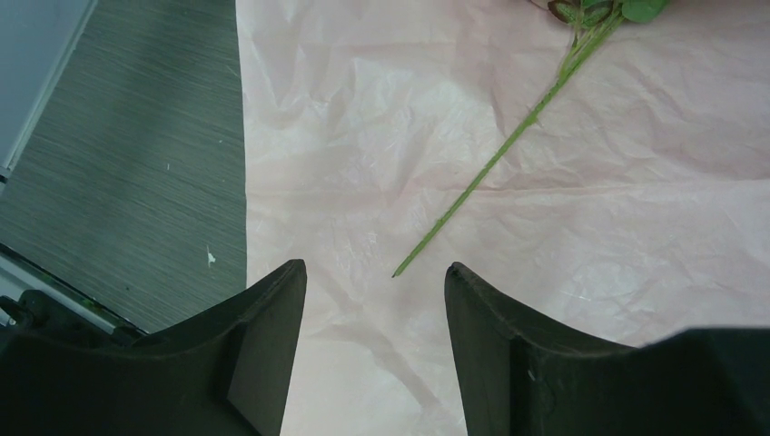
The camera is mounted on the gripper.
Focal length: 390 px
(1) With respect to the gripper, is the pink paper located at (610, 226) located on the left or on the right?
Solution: Right.
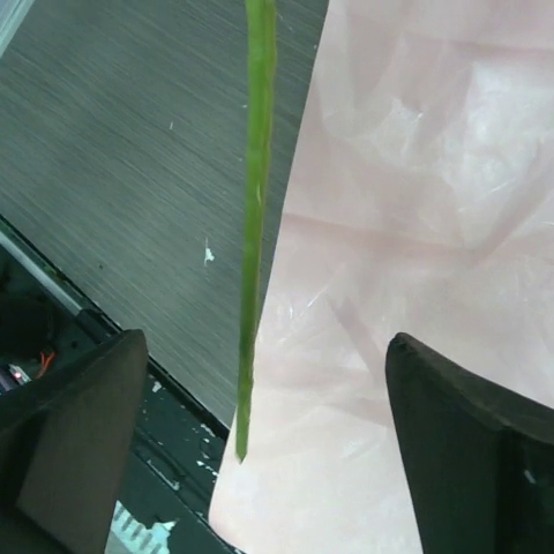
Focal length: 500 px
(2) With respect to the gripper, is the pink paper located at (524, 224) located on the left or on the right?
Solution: Right.
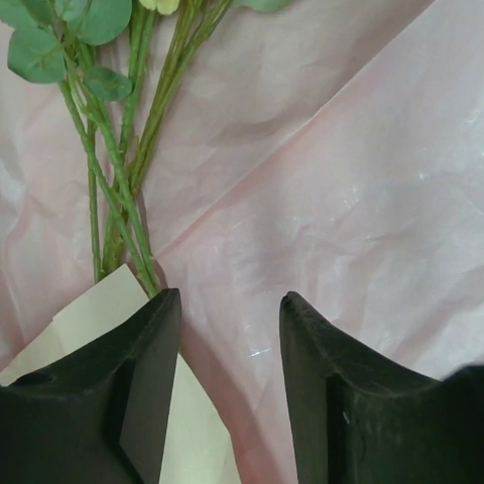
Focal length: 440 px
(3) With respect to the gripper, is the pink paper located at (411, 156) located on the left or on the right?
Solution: Right.
